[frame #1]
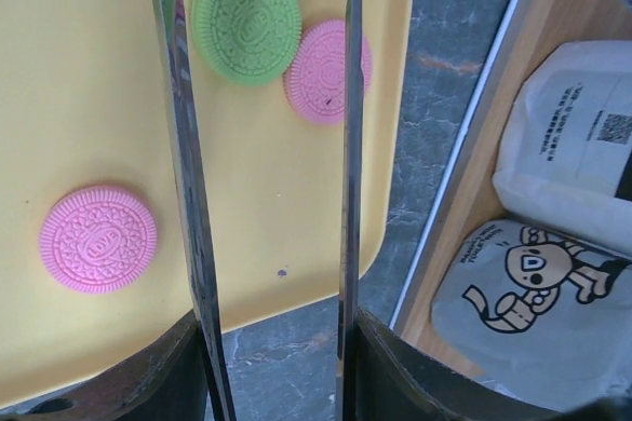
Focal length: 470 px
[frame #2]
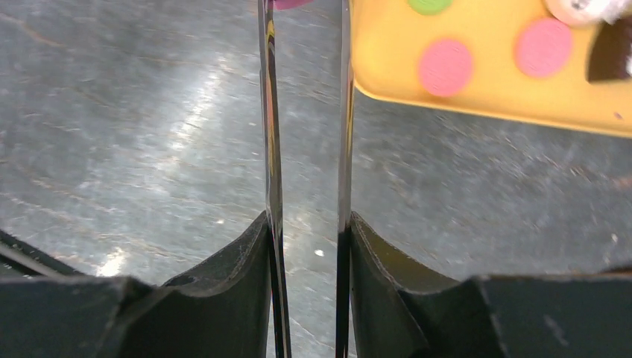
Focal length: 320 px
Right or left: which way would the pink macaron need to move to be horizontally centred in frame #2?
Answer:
Left.
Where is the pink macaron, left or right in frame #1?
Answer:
Left.
